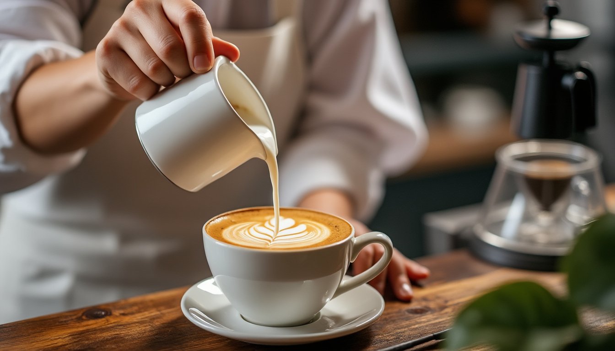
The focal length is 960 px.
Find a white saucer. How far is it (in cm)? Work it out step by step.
Pixel: (319, 329)
Opposite edges: (184, 315), (378, 316)
Span in pixels = √((378 - 184)² + (316 - 315)²) = 194 px
Real span ≈ 13.8 cm
Distance = focal length × real span / span in pixels = 960 × 13.8 / 194 = 68.3 cm
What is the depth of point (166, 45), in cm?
66.3
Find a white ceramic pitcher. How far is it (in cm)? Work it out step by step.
Pixel: (203, 126)
Opposite edges: (148, 156), (259, 94)
Span in pixels = √((259 - 148)² + (156 - 94)²) = 127 px
Real span ≈ 8.8 cm
Distance = focal length × real span / span in pixels = 960 × 8.8 / 127 = 66.5 cm
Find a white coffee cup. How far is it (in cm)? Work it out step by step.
Pixel: (288, 275)
Opposite edges: (216, 283), (387, 264)
Span in pixels = √((387 - 216)² + (283 - 264)²) = 172 px
Real span ≈ 11.8 cm
Distance = focal length × real span / span in pixels = 960 × 11.8 / 172 = 65.9 cm
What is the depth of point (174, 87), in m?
0.676
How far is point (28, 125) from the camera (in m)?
0.801
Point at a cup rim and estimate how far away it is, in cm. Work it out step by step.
Pixel: (276, 250)
Opposite edges: (202, 229), (353, 234)
Span in pixels = √((353 - 202)² + (234 - 229)²) = 151 px
Real span ≈ 10.6 cm
Distance = focal length × real span / span in pixels = 960 × 10.6 / 151 = 67.4 cm
